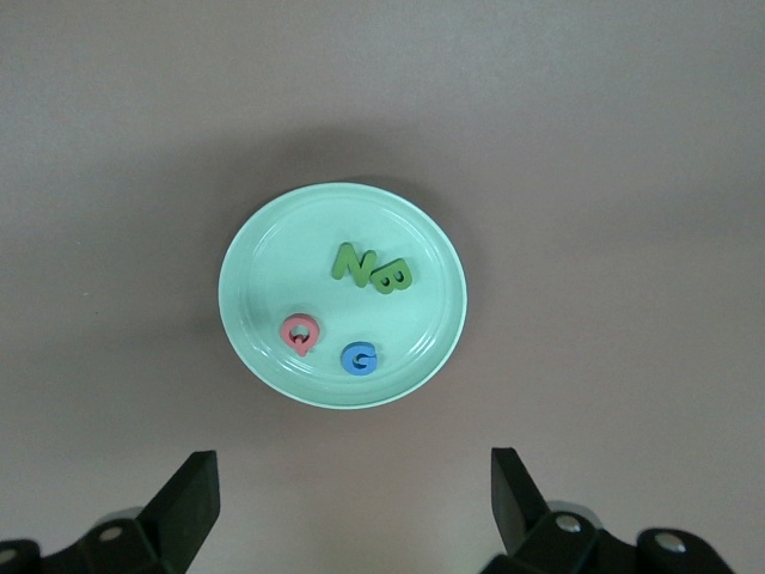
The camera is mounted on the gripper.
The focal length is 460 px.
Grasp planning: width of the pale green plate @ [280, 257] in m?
0.196m
